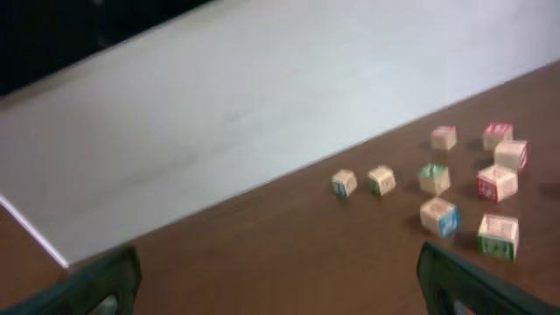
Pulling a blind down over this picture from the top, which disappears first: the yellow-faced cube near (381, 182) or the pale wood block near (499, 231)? the yellow-faced cube
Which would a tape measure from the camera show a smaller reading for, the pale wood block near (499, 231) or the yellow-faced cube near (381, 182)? the pale wood block
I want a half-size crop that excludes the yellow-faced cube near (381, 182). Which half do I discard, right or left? right
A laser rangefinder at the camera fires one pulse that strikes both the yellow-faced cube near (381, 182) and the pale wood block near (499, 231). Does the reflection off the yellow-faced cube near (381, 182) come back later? yes
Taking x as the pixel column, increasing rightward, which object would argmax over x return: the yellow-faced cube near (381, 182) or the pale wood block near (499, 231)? the pale wood block
